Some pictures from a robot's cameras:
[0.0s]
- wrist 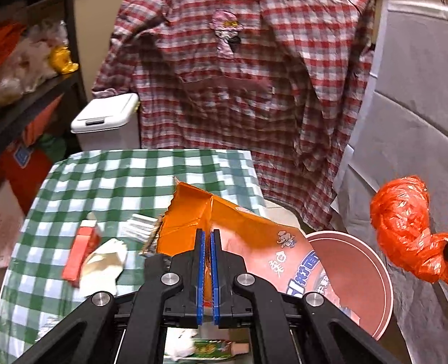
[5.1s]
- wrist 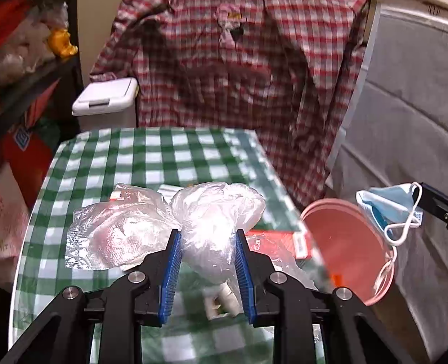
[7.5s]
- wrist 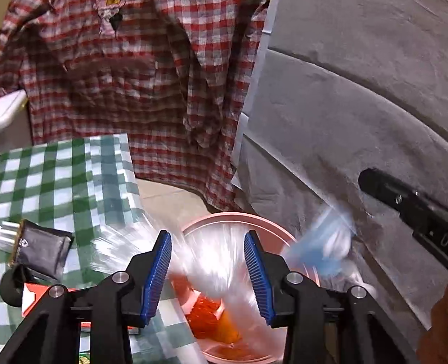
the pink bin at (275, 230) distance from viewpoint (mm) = 376
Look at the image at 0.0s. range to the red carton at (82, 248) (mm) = 258
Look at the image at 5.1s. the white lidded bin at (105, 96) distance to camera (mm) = 558
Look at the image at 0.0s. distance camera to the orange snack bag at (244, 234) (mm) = 171
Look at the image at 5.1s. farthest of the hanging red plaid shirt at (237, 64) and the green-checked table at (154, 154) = hanging red plaid shirt
